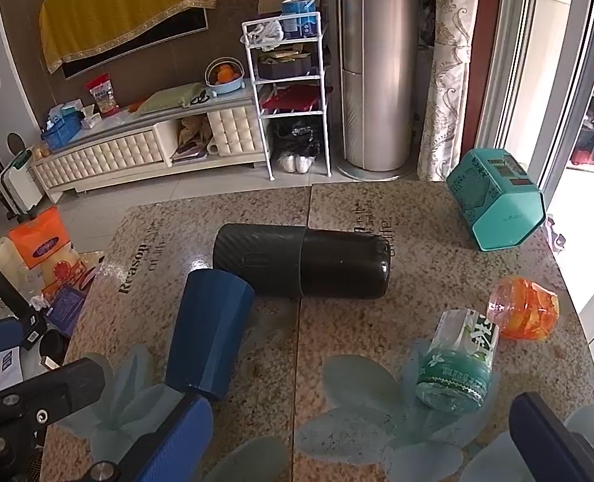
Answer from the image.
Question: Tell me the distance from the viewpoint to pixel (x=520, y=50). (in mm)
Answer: 1097 mm

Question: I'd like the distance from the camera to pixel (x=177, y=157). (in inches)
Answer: 78.9 in

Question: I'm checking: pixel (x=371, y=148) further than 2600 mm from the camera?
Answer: no

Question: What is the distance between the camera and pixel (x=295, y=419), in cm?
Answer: 29.7 cm

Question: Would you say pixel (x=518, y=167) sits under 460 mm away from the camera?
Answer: yes

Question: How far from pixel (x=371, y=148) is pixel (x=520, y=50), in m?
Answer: 0.851 m

